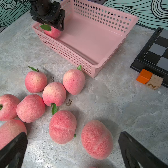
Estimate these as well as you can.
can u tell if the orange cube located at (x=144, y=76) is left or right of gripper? Right
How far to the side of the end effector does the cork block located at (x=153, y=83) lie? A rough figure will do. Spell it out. Right twenty-five centimetres
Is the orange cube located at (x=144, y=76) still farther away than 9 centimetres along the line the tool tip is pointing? Yes
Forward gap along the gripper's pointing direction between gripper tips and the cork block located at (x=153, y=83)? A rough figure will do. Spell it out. Nineteen centimetres
